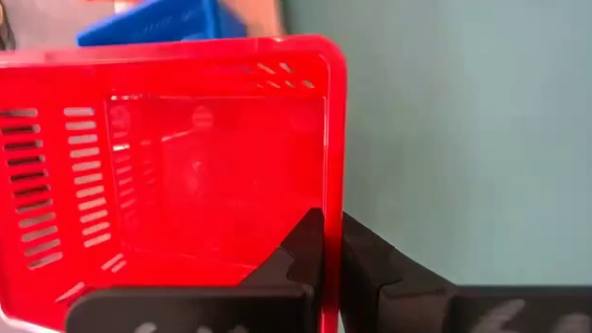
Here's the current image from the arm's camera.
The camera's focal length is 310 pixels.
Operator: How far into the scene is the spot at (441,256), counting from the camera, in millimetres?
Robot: 272 millimetres
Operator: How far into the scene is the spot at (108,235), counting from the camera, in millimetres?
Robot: 203 millimetres
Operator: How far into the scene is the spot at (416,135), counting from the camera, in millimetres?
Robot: 267 millimetres
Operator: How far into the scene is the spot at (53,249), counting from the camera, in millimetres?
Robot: 174 millimetres
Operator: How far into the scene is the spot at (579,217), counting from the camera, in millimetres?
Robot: 225 millimetres
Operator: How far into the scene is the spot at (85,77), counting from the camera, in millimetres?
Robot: 146 millimetres
